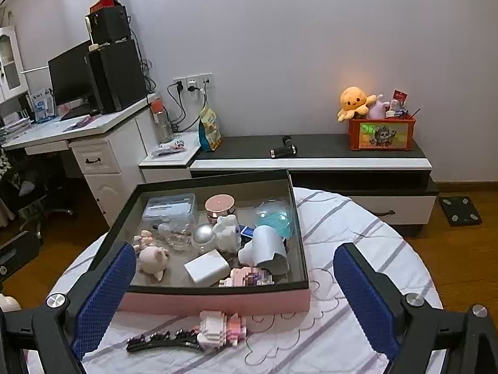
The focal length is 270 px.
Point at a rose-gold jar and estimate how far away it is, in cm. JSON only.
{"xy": [219, 205], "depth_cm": 38.7}
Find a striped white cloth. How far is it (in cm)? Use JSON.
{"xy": [303, 373], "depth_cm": 20.3}
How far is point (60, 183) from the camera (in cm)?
171.9
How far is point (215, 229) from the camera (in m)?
0.34
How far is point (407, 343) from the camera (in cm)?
4.8
